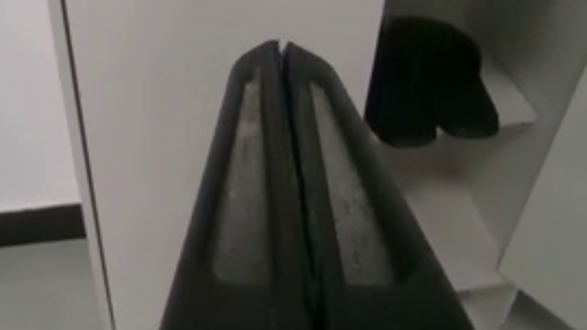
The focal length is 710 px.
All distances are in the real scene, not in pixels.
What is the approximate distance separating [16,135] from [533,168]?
0.640 metres

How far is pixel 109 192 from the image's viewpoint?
61.1 cm

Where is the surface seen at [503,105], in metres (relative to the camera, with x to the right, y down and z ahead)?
(0.238, -0.071, 0.841)

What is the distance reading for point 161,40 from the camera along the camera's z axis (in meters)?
0.512

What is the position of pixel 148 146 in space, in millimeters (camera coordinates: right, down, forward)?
(-123, -16, 586)

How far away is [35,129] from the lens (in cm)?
89.9

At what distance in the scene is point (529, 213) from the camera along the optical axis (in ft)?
2.743

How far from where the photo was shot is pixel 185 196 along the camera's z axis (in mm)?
641

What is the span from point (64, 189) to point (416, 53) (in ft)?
1.698

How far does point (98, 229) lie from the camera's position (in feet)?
2.090

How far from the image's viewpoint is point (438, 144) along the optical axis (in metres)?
1.074

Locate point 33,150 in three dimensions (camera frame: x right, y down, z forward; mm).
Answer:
(-352, -19, 923)

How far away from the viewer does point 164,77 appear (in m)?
0.538

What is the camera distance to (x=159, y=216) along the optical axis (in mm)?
651
